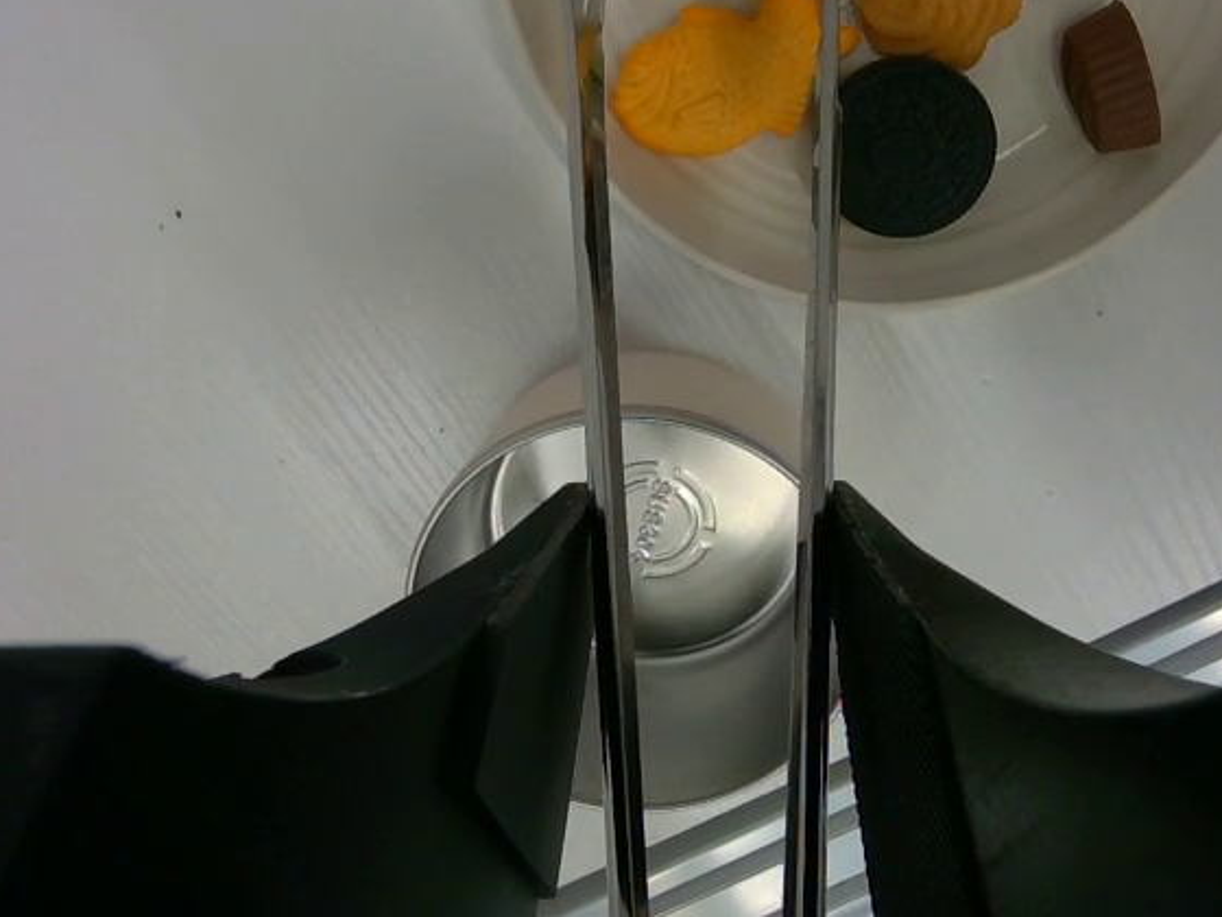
Determine the physical width of the food at 917,143. Report lengths in centimeters. Number only. Answer: 3.9
The lunch box at 668,612 or the food at 917,143, which one's closer? Answer: food
